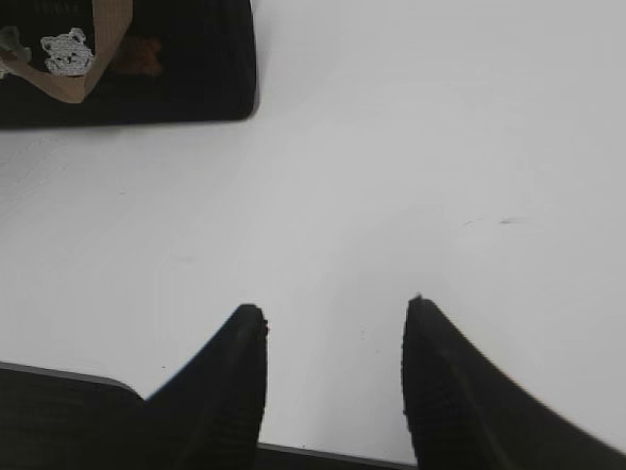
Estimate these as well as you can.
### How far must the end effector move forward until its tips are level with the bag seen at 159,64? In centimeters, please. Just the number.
31.3

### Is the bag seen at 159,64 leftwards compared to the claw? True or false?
true

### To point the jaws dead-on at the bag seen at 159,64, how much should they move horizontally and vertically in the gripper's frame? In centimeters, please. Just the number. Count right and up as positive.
[-12.7, 2.8]

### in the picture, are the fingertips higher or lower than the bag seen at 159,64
lower

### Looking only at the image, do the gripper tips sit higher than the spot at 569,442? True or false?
true

